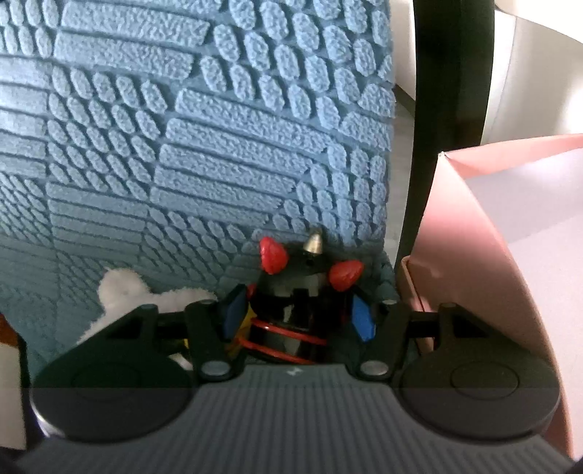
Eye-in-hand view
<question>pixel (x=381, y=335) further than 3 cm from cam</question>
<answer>Yes.</answer>
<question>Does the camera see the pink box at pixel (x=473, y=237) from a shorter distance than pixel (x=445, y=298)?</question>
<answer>Yes.</answer>
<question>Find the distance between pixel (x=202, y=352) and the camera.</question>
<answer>6.0 cm.</answer>
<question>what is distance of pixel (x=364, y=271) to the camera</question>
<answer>17.6 cm.</answer>
